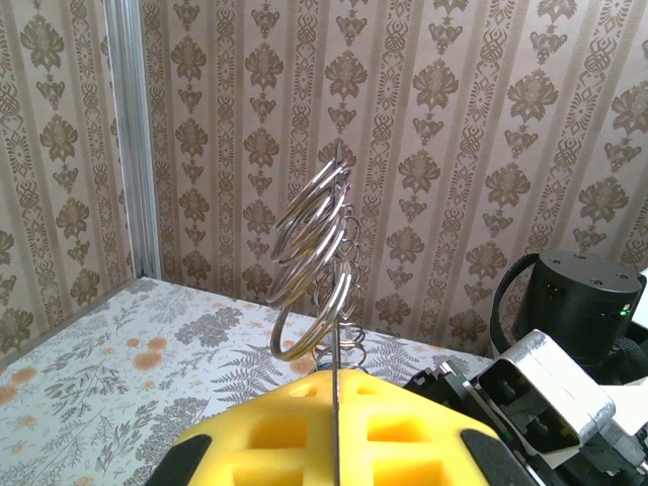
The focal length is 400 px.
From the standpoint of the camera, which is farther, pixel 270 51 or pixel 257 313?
pixel 257 313

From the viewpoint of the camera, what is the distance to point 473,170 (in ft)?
2.09

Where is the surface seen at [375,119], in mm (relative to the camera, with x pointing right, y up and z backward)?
(78, 203, -646)

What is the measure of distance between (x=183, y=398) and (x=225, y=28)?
0.58 meters

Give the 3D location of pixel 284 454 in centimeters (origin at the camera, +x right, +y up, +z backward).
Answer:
(-0.6, -3.1, -5.8)

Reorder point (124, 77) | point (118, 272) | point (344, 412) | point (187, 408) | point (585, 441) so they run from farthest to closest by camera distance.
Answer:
point (118, 272) > point (124, 77) > point (187, 408) > point (585, 441) > point (344, 412)

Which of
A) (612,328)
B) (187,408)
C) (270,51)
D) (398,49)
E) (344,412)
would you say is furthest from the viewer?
(270,51)

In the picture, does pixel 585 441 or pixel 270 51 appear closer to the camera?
pixel 585 441

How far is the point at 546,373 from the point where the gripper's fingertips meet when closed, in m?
0.11

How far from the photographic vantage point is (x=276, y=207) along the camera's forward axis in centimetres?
74.9

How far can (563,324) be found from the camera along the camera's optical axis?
0.23 metres

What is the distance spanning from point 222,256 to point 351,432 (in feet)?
2.60

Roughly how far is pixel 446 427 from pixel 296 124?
665 mm

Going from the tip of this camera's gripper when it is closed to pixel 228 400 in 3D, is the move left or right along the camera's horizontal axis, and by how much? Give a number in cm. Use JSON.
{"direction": "left", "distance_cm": 14.0}

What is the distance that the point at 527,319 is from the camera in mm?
250

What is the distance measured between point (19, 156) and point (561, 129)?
79.8 cm

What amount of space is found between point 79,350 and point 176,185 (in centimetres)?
34.6

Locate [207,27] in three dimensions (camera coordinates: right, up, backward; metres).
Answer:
(-0.203, 0.363, -0.658)

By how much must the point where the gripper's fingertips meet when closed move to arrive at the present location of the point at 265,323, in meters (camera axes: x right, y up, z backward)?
(-0.114, -0.111, -0.626)

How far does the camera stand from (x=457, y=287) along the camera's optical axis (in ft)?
2.34

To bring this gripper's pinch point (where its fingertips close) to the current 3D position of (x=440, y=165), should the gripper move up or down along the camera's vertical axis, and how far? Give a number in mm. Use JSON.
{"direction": "up", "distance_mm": 162}

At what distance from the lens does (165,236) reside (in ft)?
2.76

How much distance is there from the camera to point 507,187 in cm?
63.2

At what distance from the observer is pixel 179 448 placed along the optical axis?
0.199ft

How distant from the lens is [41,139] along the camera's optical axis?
0.59m

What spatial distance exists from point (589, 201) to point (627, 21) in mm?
247
